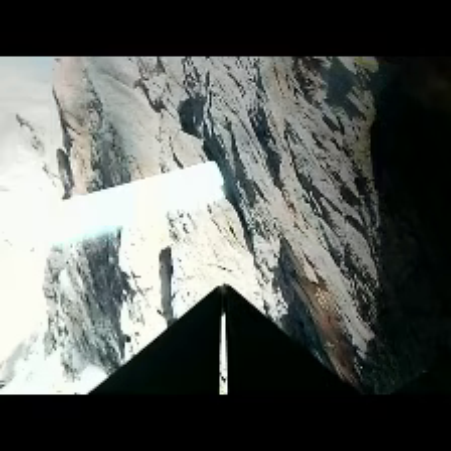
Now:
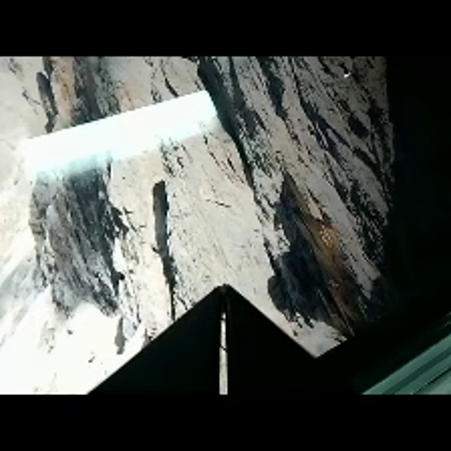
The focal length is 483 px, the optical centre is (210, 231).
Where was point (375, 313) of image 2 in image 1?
[371, 374]
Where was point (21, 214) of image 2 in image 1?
[35, 280]
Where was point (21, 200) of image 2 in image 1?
[36, 266]
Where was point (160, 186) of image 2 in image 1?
[166, 252]
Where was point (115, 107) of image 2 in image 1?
[127, 179]
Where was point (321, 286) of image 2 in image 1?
[317, 348]
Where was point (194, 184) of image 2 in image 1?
[197, 249]
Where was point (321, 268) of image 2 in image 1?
[318, 330]
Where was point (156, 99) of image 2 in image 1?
[164, 171]
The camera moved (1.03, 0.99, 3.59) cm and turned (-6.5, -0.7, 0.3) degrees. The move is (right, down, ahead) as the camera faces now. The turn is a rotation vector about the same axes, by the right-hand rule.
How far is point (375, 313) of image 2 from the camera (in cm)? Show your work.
In image 1: (371, 374)
Lens distortion: small
Corrected for the turn = (371, 374) rotated by (6.5, 0.7, -0.3) degrees = (374, 316)
Disparity in y = 316 − 313 = 3 px, too small to triangulate
Estimated depth ≈ 61.6 cm
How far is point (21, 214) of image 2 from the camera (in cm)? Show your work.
In image 1: (35, 280)
Lens distortion: small
Corrected for the turn = (35, 280) rotated by (6.5, 0.7, -0.3) degrees = (43, 226)
Disparity in x = 43 − 21 = 22 px
Pixels from centre = 43 − 210 = -167 px
Depth = (focal length × move right − pixels from centre × move ahead) ÷ disparity = (483 × 1.03 − (-167) × 3.59) ÷ 22 = (497.49 − (-599.53)) ÷ 22 = 1097.02 ÷ 22 = 49.9 cm
